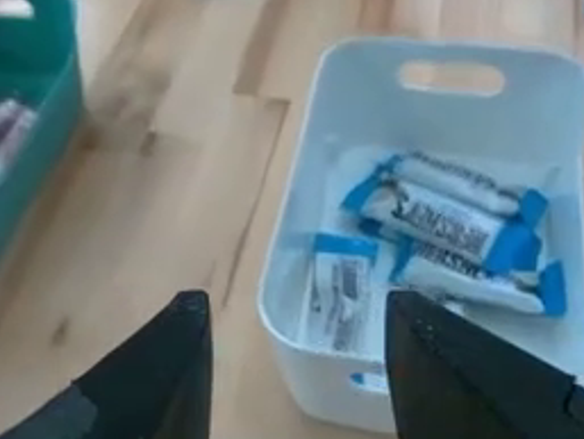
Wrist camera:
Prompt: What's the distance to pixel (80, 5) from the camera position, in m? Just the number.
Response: 0.571

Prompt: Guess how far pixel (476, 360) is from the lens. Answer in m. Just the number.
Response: 0.083

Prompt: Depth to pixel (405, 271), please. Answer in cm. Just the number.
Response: 38.2

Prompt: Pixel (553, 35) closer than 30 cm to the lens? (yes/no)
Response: no

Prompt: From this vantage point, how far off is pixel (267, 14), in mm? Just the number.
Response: 552

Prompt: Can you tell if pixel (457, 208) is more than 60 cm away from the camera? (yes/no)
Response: no

